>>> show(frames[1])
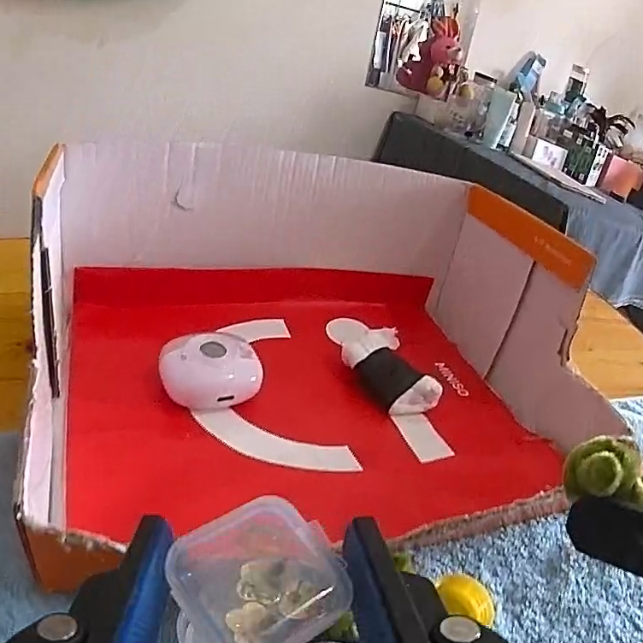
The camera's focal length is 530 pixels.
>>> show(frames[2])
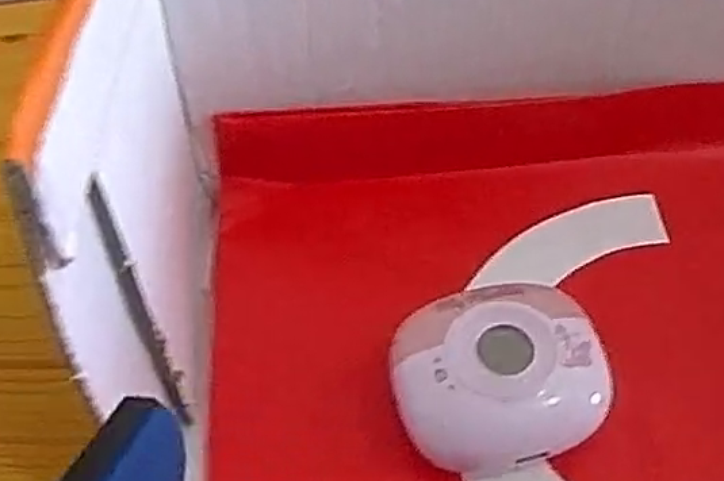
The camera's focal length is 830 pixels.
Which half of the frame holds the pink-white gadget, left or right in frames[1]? Left
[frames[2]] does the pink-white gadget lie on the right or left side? Right
